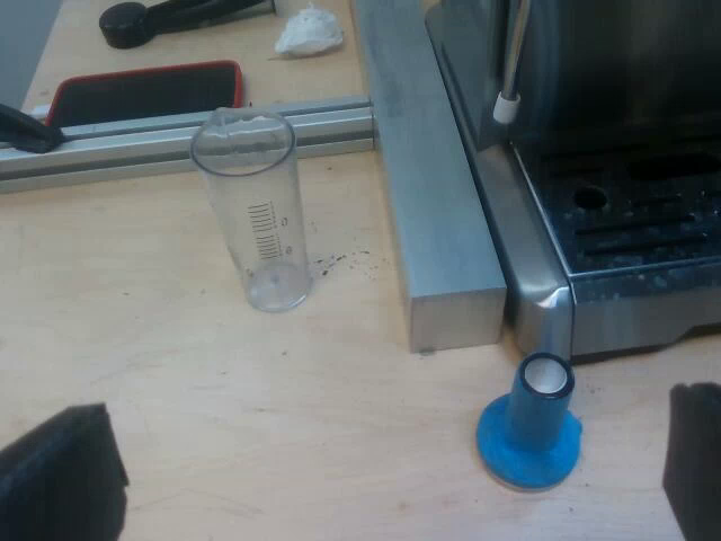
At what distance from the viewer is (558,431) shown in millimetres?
315

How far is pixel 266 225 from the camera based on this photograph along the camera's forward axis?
1.166 ft

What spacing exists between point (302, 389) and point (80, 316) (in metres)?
0.151

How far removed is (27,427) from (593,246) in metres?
0.317

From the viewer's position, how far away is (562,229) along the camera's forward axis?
36.9cm

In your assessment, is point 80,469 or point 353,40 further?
point 353,40

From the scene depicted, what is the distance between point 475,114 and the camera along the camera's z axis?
1.378 feet

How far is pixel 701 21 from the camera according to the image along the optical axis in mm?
377

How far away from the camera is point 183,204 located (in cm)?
48.0

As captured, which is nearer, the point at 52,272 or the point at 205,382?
the point at 205,382

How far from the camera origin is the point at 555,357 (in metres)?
0.301

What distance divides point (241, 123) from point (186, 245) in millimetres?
123

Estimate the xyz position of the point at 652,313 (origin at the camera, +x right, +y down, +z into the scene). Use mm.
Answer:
(145, 13, 352)

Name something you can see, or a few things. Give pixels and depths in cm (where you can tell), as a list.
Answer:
- espresso machine (614, 214): 37.4 cm
- aluminium rail (135, 141): 48.3 cm
- crumpled white tissue (306, 32): 58.0 cm
- upright clear measuring glass (255, 209)
- long metal block (423, 169): 41.4 cm
- blue tamper (532, 423): 30.5 cm

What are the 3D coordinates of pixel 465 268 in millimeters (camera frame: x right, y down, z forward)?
(51, -10, 362)

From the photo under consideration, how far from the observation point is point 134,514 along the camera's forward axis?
1.108ft

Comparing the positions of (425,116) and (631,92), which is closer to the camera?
(631,92)

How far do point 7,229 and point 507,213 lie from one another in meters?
0.338
